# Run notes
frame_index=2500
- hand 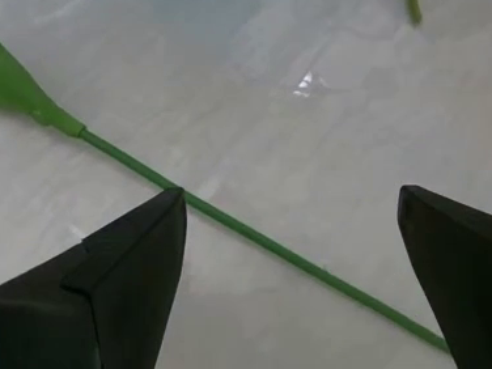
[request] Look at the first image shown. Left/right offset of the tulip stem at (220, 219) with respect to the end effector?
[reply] left by 2.2 cm
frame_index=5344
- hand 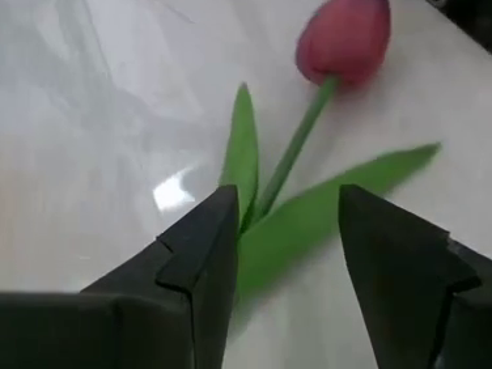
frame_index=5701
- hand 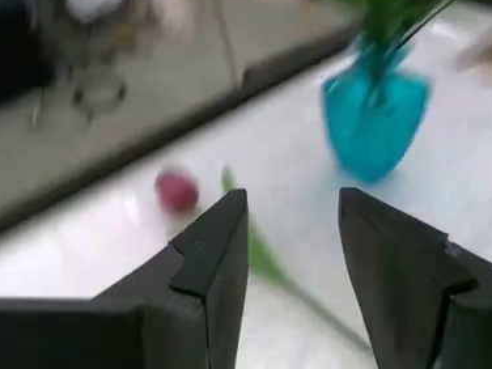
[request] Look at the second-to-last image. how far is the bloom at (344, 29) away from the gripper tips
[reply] 8.6 cm
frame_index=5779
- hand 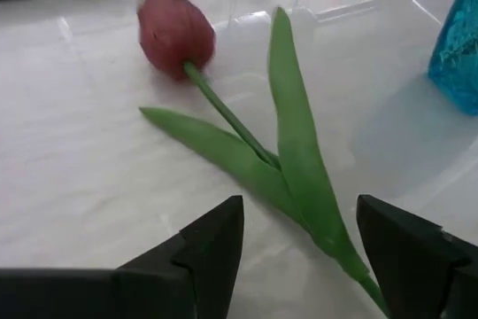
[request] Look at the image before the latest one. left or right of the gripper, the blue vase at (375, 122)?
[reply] right
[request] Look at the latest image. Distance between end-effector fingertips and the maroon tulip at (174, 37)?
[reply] 9.5 cm
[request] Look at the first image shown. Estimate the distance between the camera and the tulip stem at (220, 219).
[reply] 16.8 cm
